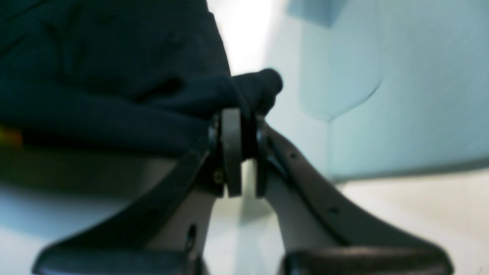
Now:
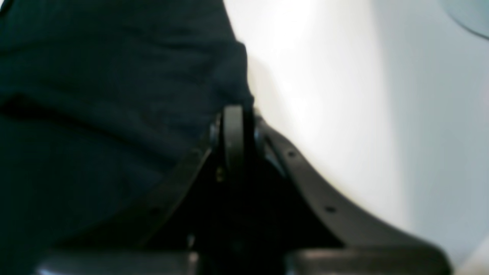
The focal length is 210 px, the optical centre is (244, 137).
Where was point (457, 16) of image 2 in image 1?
[304, 100]
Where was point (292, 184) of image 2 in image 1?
on the gripper
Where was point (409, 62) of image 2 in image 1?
[269, 121]
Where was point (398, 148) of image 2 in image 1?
[248, 163]
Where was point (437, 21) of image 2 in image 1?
[293, 101]
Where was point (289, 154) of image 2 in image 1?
on the gripper
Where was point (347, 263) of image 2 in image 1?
on the gripper
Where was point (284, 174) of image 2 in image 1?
on the gripper
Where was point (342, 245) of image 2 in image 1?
on the gripper
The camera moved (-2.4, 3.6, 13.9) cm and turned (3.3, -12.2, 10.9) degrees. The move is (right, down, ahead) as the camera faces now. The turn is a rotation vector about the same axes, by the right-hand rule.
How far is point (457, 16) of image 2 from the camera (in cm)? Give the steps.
In image 1: (304, 100)
Lens distortion: small
Corrected for the turn = (304, 100) rotated by (-3.3, 12.2, -10.9) degrees = (347, 94)
Shift in x = 347 - 457 = -110 px
Pixels from centre = 347 - 244 = 103 px
Depth = (focal length * move right - pixels from centre * move ahead) / shift = (210 * (-2.4) - 103 * 13.9) / (-110) = (-504 - 1431.7) / (-110) = -1935.7 / (-110) = 17.6 cm
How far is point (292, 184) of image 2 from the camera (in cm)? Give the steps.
In image 1: it moves with the camera, so can't triangulate
Estimated depth ≈ 6.8 cm
